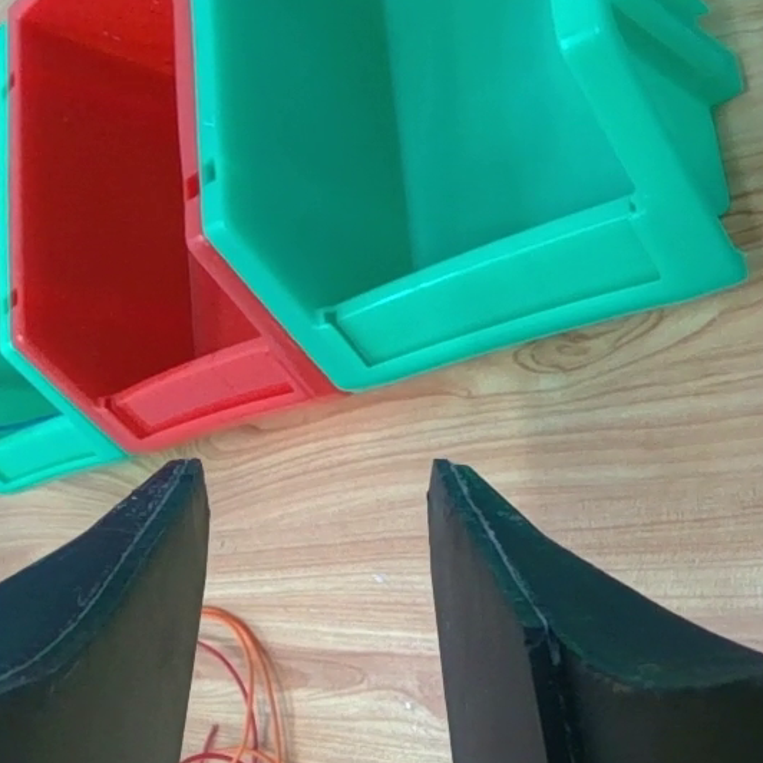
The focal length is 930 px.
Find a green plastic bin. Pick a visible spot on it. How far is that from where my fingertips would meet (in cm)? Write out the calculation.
Where the fingertips would meet: at (312, 489), depth ≈ 14.9 cm
Green plastic bin: at (465, 75), depth ≈ 29.1 cm
Ahead = object depth - fingertip depth = 29.1 - 14.9 = 14.2 cm
Right of the fingertips ≈ 4.8 cm
Down from the fingertips ≈ -11.4 cm
Straight-line distance = √(ahead² + right² + down²) = √(14.2² + 4.8² + (-11.4)²) = 18.8 cm
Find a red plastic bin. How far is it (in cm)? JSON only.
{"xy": [147, 333], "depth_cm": 36.9}
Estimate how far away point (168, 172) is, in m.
0.393
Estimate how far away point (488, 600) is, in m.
0.091
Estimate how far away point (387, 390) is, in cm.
30.7
